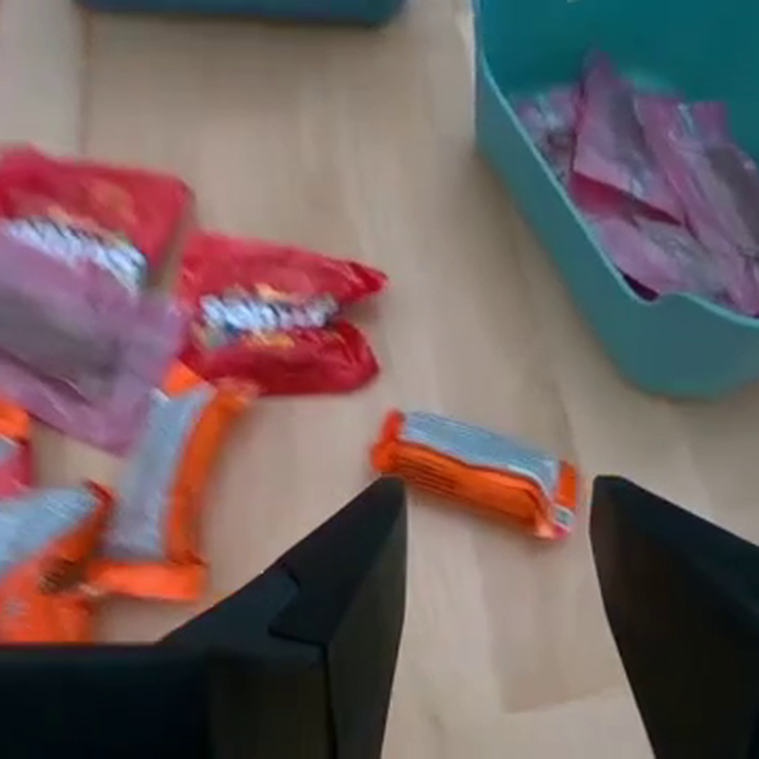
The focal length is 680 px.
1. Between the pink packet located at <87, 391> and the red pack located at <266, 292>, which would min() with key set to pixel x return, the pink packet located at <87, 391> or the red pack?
The pink packet
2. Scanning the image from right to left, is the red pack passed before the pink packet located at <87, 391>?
Yes
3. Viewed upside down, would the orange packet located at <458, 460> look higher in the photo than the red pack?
Yes
